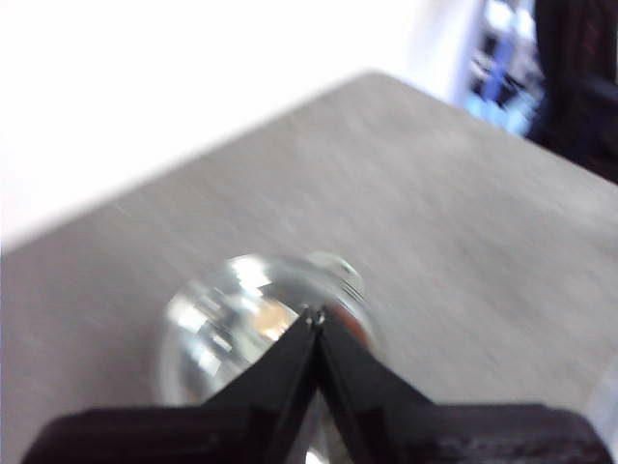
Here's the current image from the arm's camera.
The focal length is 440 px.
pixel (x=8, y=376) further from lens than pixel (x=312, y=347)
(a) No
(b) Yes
(b)
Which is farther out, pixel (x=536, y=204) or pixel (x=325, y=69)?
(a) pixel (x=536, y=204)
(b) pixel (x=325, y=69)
(b)
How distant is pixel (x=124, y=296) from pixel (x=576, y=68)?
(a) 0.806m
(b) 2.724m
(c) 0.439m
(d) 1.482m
(d)
